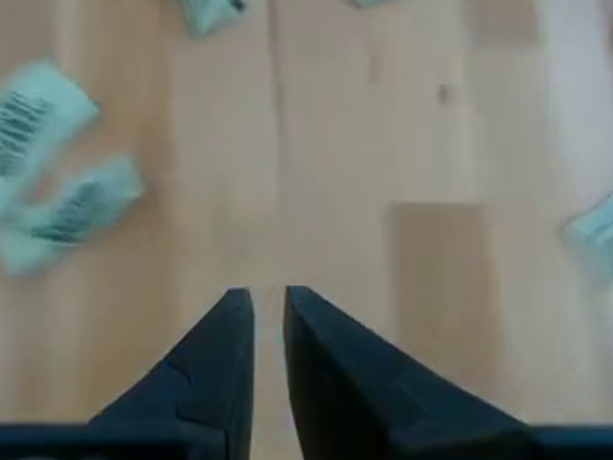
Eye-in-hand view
Could you estimate how far the spot at (69, 381) is from the camera?
=> The camera's distance to the spot at (69, 381) comes out to 19.9 cm.
Depth to the spot at (529, 369), please.
=> The spot at (529, 369) sits 25.7 cm from the camera.
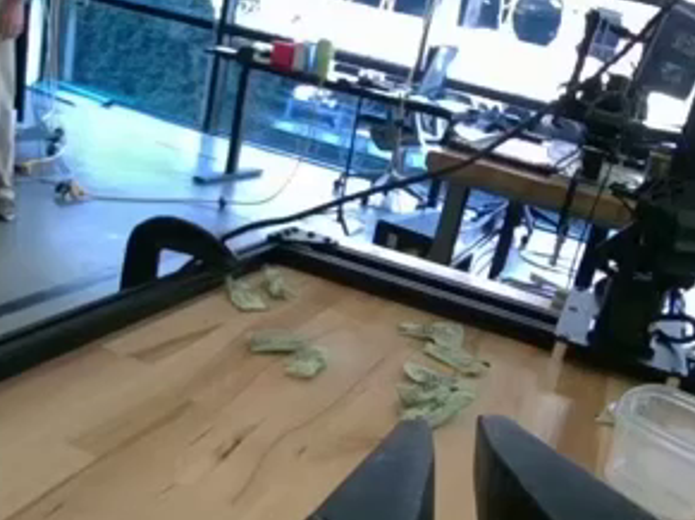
Could you estimate how far the spot at (20, 225) is from the camera?
=> The camera's distance to the spot at (20, 225) comes out to 356.0 cm.
Depth to the spot at (80, 172), please.
=> The spot at (80, 172) sits 419.0 cm from the camera.
